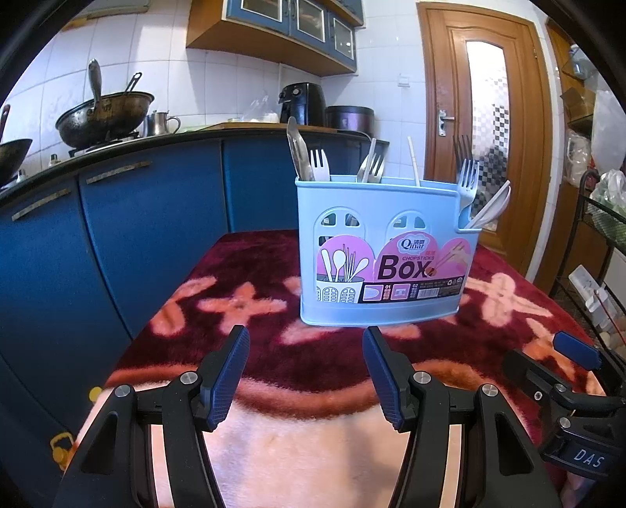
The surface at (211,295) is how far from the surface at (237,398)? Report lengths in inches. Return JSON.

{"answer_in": 6.5}

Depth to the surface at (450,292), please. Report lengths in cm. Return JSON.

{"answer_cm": 22.8}

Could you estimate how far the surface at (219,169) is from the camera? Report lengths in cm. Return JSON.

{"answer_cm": 56.9}

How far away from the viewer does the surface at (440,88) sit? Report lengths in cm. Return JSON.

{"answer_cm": 101.2}

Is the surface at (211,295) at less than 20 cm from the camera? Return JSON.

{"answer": false}

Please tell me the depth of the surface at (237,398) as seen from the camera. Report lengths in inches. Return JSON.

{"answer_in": 5.9}

